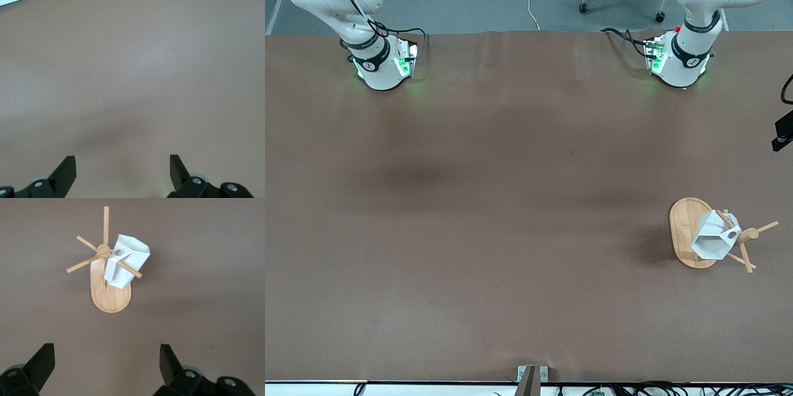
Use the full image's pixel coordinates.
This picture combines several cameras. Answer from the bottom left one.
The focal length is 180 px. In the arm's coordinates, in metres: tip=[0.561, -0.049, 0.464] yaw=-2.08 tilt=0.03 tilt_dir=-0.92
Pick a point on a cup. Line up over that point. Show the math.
Cup: pixel (127, 263)
Going straight down, the gripper lands at: (114, 297)
Gap right in the image ≈ 0.032 m
Gap up in the image ≈ 0.099 m
Image right, in the arm's axes = (cos(yaw), sin(yaw)) = (cos(-2.08), sin(-2.08)) = (-0.487, -0.873)
Image up, in the arm's axes = (-sin(yaw), cos(yaw)) = (0.873, -0.487)
Move = gap right × image right + gap up × image up = 0.032 × (-0.487, -0.873) + 0.099 × (0.873, -0.487) = (0.071, -0.076) m
Target = tip + move = (0.561, -0.049) + (0.071, -0.076) = (0.632, -0.125) m
Length of the move = √(0.071² + (-0.076)²) = 0.104 m
Lined up to begin with (within 0.02 m)? 0.104 ≥ 0.02, so no
